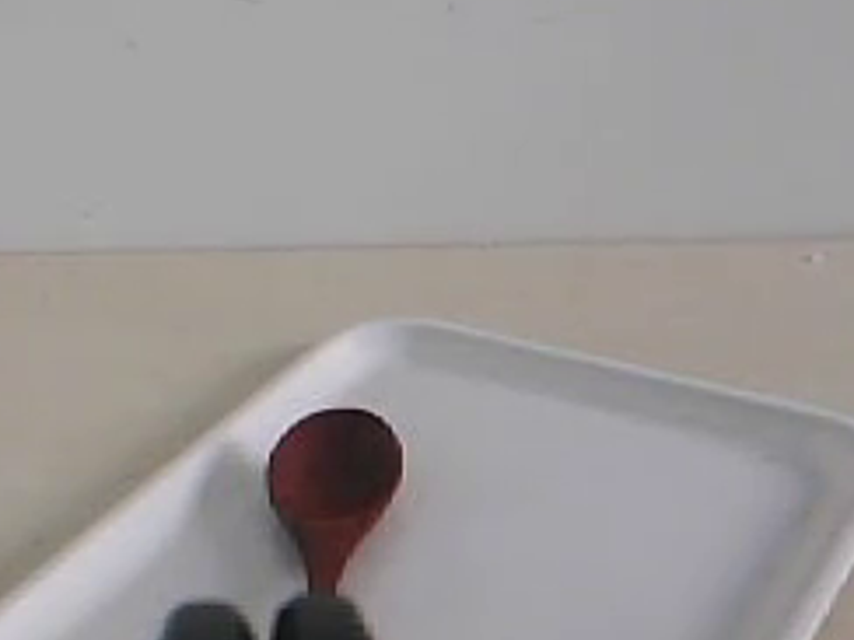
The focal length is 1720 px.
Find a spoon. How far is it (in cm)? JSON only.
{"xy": [334, 470], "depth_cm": 52.6}
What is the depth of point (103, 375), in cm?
62.6
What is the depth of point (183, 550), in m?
0.516
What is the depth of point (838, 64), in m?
0.649
